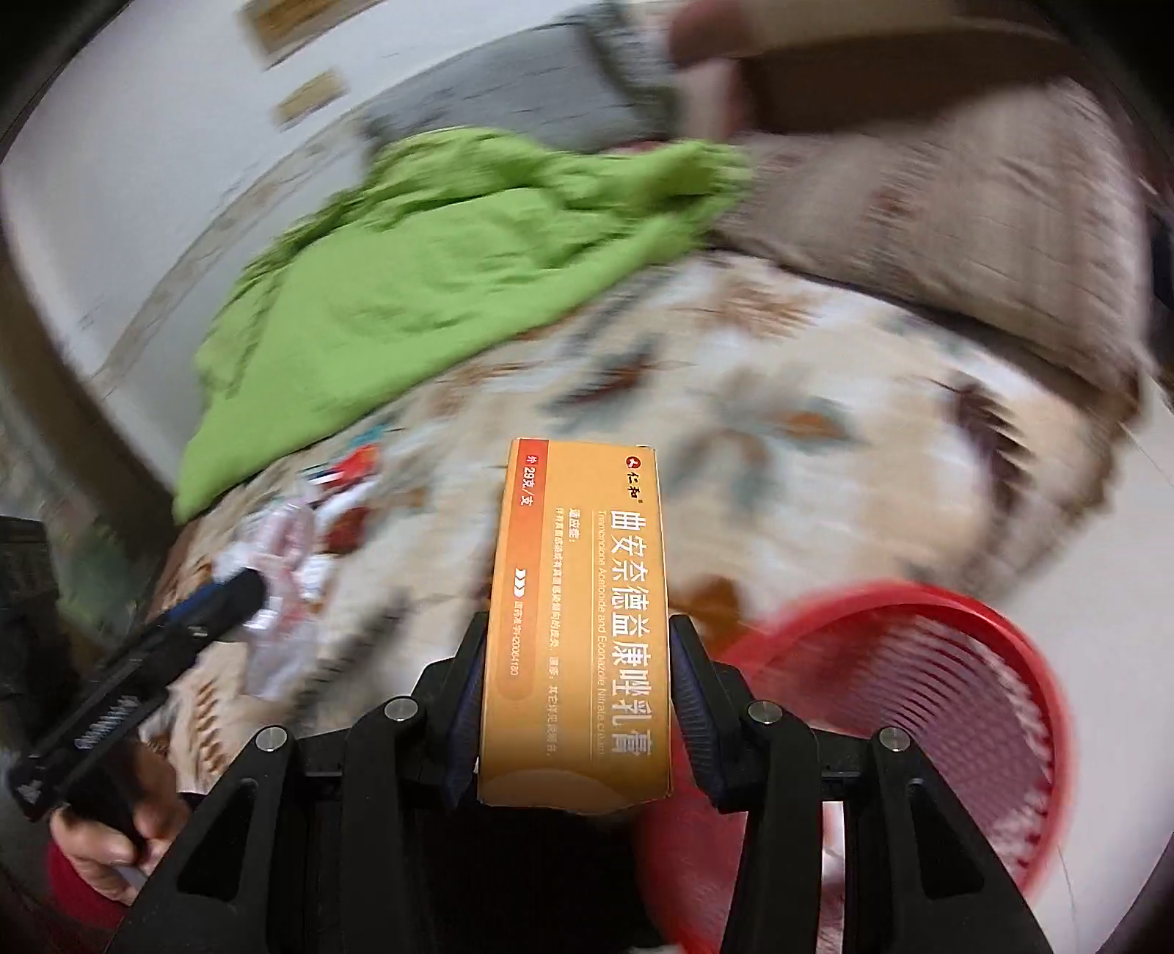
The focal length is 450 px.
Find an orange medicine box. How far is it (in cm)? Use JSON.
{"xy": [580, 624], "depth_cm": 10.6}
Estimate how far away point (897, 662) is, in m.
0.18
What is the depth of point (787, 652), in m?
0.20
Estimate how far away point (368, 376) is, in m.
0.65
